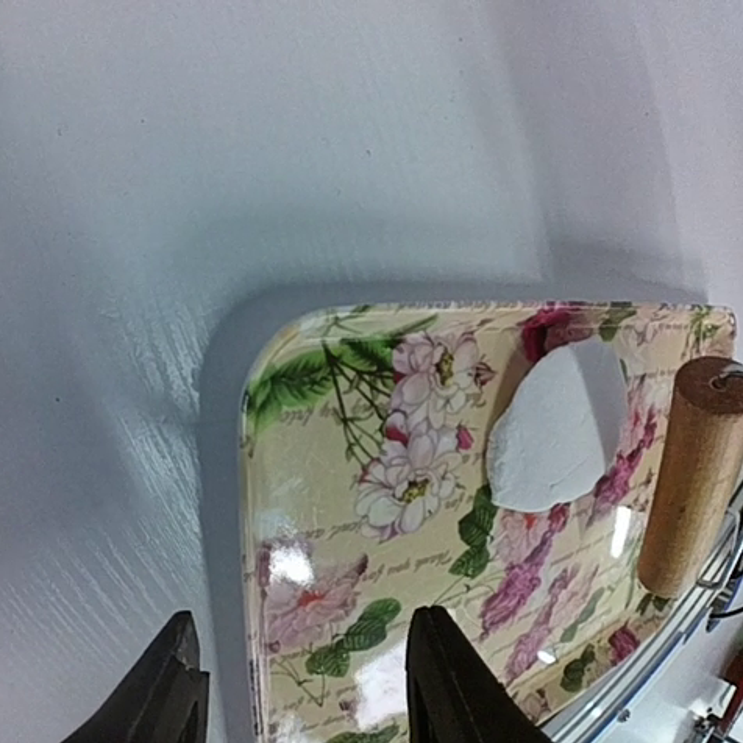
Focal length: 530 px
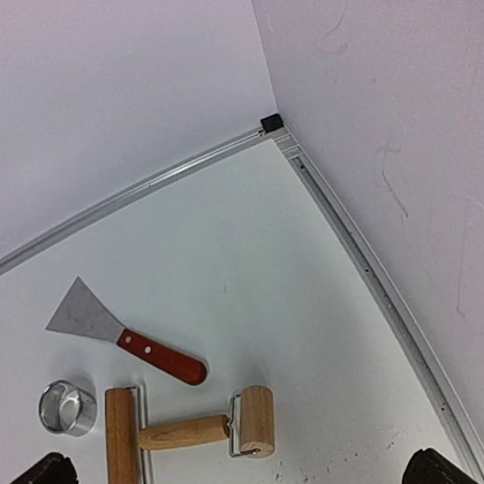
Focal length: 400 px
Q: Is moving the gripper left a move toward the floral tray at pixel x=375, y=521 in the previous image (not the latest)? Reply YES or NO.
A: NO
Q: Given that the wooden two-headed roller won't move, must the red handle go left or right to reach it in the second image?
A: right
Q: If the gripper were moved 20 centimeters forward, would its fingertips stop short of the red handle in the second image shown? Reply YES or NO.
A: YES
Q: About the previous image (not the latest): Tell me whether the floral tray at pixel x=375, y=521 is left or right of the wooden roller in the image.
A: left
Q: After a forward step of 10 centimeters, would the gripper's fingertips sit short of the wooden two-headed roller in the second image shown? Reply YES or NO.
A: YES
